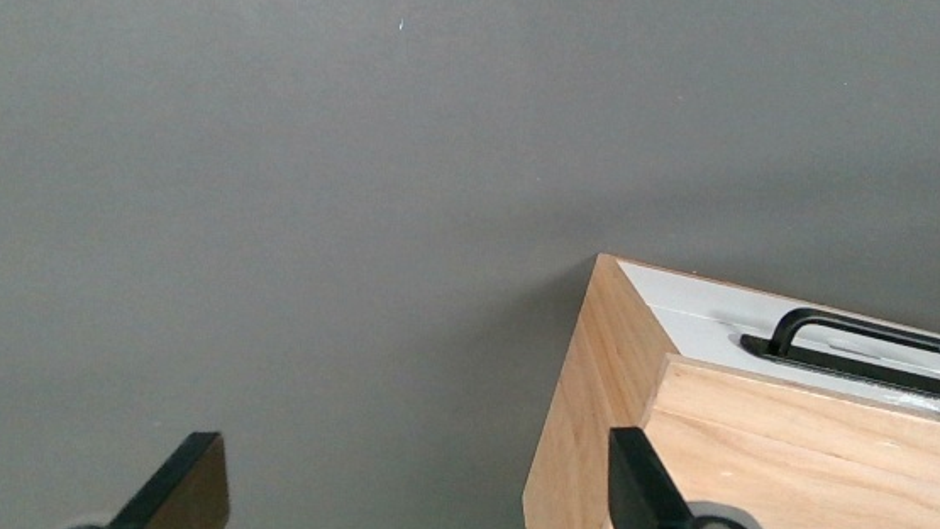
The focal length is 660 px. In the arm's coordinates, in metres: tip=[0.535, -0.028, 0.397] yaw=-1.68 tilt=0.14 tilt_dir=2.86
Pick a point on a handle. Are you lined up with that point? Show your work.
Handle: pixel (881, 338)
Where the gripper would land: (459, 191)
Gap right in the picture ≈ 0.275 m
Gap up in the picture ≈ -0.074 m
Picture right, in the arm's axes = (cos(yaw), sin(yaw)) = (cos(-1.68), sin(-1.68)) = (-0.109, -0.994)
Picture up, in the arm's axes = (-sin(yaw), cos(yaw)) = (0.994, -0.109)
Move = gap right × picture right + gap up × picture up = 0.275 × (-0.109, -0.994) + (-0.074) × (0.994, -0.109) = (-0.104, -0.265) m
Target = tip + move = (0.535, -0.028) + (-0.104, -0.265) = (0.431, -0.293) m
Length of the move = √((-0.104)² + (-0.265)²) = 0.285 m
Lined up (within 0.02 m)? 0.285 ≥ 0.02, so no
